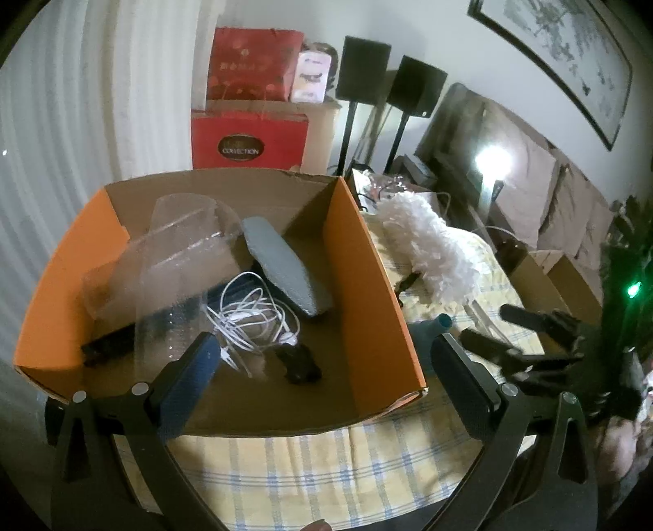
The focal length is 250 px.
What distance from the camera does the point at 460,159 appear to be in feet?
2.712

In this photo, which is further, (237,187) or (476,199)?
(476,199)

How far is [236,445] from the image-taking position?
0.488ft

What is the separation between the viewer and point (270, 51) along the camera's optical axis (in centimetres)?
42.9

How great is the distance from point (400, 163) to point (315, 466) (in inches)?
43.48

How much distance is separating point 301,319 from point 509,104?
130.1 centimetres

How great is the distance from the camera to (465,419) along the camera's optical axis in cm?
6.7

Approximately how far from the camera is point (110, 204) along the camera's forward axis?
21.3 cm

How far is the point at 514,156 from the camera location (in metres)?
0.730

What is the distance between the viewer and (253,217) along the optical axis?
0.276 m

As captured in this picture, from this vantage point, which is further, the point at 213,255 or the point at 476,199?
the point at 476,199

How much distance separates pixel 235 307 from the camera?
22.1 cm

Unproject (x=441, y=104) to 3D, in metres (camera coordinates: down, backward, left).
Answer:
(-0.680, -0.842, -0.488)

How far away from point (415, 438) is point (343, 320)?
132mm

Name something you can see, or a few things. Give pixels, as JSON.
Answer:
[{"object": "white cable", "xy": [248, 318]}]

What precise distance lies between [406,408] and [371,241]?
0.506 feet

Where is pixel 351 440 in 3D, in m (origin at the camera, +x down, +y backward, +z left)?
(0.141, -0.170, -0.021)

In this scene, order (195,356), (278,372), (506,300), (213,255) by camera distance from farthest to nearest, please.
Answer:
1. (506,300)
2. (213,255)
3. (278,372)
4. (195,356)
